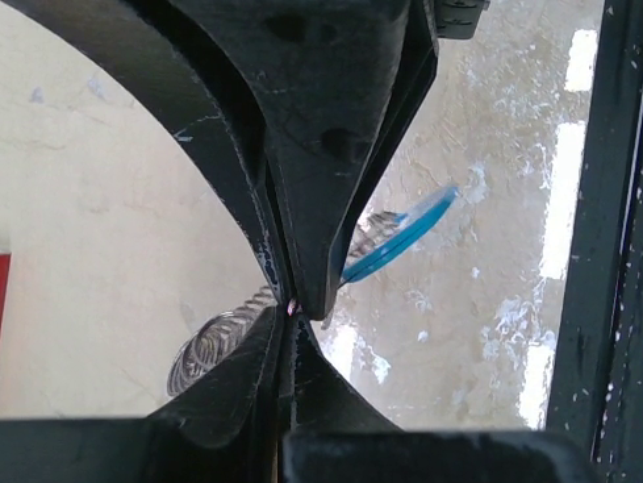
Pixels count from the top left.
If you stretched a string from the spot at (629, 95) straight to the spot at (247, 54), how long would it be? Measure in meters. About 0.431 m apart.
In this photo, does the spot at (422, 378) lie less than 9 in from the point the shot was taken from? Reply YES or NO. NO.
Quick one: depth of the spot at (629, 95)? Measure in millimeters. Approximately 400 mm.
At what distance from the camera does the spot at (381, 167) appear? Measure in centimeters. Around 14.2 cm.
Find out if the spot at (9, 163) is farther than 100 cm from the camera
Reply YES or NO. NO.
